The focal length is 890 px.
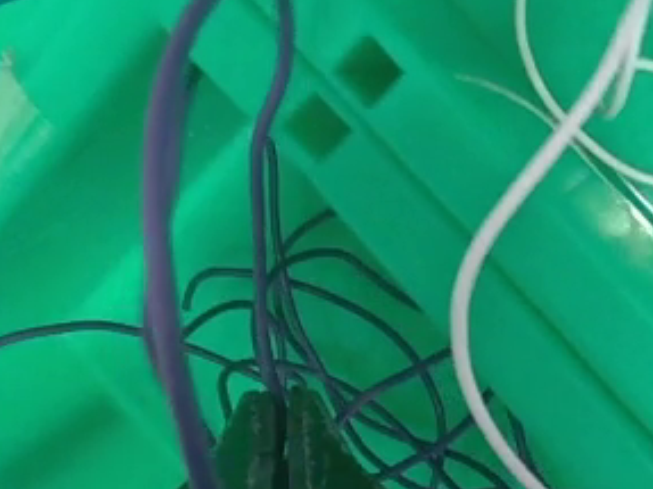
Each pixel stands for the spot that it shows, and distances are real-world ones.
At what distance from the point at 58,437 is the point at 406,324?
0.08 metres

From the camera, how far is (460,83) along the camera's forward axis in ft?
0.37

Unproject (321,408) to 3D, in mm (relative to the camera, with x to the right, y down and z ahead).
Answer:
(-1, 25, 135)

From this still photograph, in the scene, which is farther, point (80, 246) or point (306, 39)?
point (80, 246)

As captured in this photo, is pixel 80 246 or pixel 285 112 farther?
pixel 80 246

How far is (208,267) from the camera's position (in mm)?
201

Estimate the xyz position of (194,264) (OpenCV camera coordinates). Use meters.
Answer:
(-0.031, 0.005, 0.205)

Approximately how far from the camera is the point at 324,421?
0.13 metres

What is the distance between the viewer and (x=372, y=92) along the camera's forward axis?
110mm

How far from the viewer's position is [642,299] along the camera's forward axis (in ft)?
0.35

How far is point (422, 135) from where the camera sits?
0.11 m

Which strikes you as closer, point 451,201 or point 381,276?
point 451,201

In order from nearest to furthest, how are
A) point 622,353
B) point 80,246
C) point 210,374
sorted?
point 622,353
point 80,246
point 210,374

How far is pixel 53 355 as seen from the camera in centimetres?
20.9

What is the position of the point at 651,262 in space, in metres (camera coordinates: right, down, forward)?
(0.043, 0.003, 0.118)

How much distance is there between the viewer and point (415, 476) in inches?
7.48

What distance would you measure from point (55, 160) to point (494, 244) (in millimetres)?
65

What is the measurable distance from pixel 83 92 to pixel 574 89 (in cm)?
9.4

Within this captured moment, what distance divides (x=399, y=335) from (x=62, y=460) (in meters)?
0.08

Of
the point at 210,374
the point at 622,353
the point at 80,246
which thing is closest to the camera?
the point at 622,353

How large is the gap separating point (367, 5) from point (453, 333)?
0.04m

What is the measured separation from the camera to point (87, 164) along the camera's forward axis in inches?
5.54
